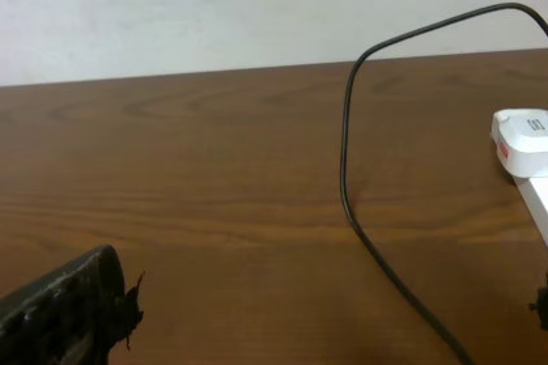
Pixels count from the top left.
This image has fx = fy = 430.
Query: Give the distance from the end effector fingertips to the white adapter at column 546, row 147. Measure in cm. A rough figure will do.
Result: 28 cm.
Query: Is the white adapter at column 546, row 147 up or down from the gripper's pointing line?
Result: Down.
